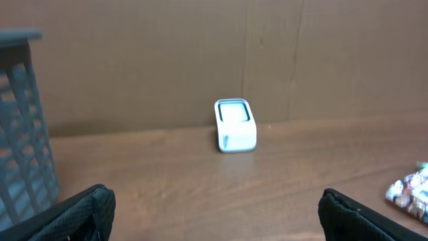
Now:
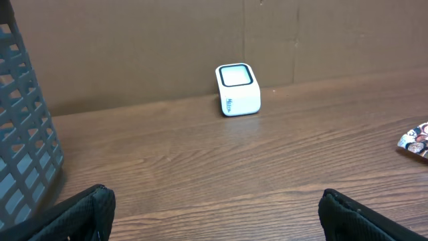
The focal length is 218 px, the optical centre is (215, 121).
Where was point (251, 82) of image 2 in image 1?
[248, 119]
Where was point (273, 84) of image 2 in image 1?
[269, 120]
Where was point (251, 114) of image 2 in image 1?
[247, 151]
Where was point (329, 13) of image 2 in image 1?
[324, 58]
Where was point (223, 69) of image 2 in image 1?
[221, 105]
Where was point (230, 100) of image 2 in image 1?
[227, 136]
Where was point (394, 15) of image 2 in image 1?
[383, 64]
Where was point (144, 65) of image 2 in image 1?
[146, 94]
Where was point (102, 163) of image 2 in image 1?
hidden
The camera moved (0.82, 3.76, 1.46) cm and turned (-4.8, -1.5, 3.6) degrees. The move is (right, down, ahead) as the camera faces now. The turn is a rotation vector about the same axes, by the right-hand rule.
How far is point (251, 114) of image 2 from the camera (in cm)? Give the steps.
Match in image 1: (247, 151)
Lens distortion: small
With the camera's turn undone = (247, 151) rotated by (4.8, 1.5, -3.6) degrees = (254, 130)
Disparity in y = 130 - 114 = 16 px
Pixels from centre = 130 - 121 = 9 px
Depth = (focal length * move down - pixels from centre * move ahead) / disparity = (218 * 3.76 - 9 * 1.46) / 16 = (819.68 - 13.14) / 16 = 806.54 / 16 = 50.4 cm
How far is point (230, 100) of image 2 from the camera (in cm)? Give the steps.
Match in image 1: (227, 136)
Lens distortion: small
With the camera's turn undone = (227, 136) rotated by (4.8, 1.5, -3.6) degrees = (233, 117)
Disparity in y = 117 - 100 = 17 px
Pixels from centre = 117 - 121 = -4 px
Depth = (focal length * move down - pixels from centre * move ahead) / disparity = (218 * 3.76 - (-4) * 1.46) / 17 = (819.68 - (-5.84)) / 17 = 825.52 / 17 = 48.6 cm
